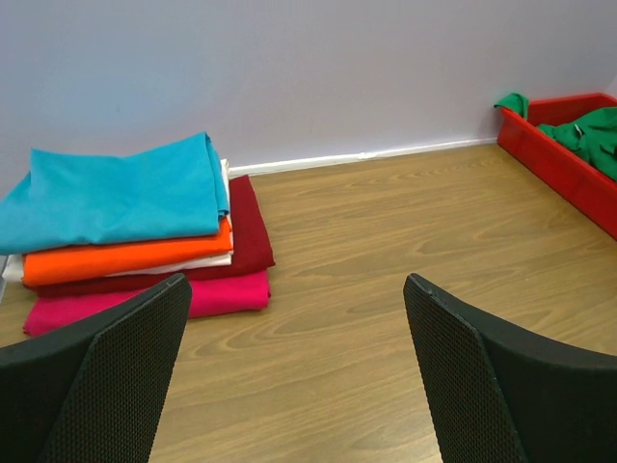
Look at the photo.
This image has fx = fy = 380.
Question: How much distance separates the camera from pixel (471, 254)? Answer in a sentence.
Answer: In camera coordinates, pixel (471, 254) has a depth of 56.1 cm.

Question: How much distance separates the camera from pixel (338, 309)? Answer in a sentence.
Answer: In camera coordinates, pixel (338, 309) has a depth of 48.0 cm.

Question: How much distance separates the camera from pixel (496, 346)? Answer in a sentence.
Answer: In camera coordinates, pixel (496, 346) has a depth of 7.8 cm.

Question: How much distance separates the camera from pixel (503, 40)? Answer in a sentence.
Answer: In camera coordinates, pixel (503, 40) has a depth of 66.6 cm.

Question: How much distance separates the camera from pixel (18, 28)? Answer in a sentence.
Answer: In camera coordinates, pixel (18, 28) has a depth of 45.8 cm.

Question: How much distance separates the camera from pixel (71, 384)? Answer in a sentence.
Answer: In camera coordinates, pixel (71, 384) has a depth of 7.8 cm.

